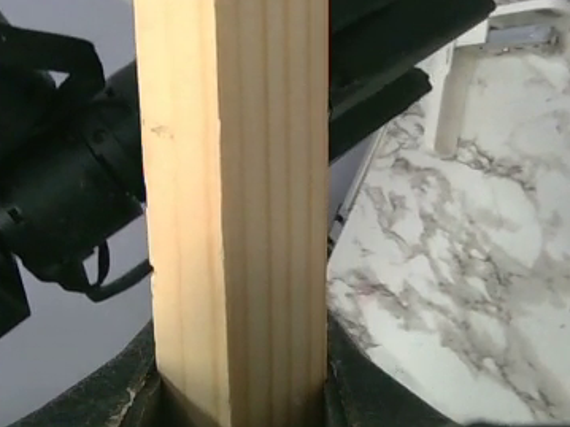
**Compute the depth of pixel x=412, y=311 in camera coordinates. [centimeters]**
About 57.3 cm from the camera.

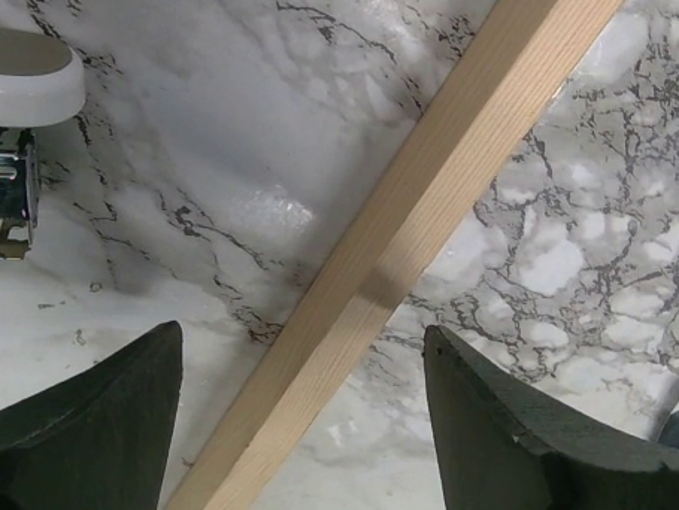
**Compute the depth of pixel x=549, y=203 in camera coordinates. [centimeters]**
About 17.8 cm from the camera.

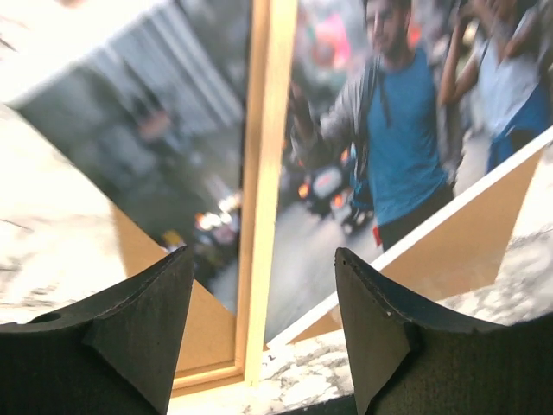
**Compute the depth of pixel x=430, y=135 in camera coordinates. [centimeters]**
About 28.5 cm from the camera.

